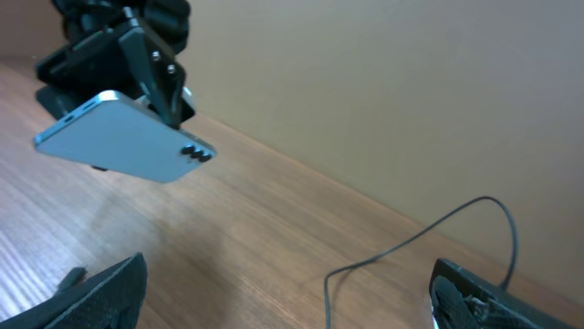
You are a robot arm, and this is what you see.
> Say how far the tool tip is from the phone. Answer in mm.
184 millimetres
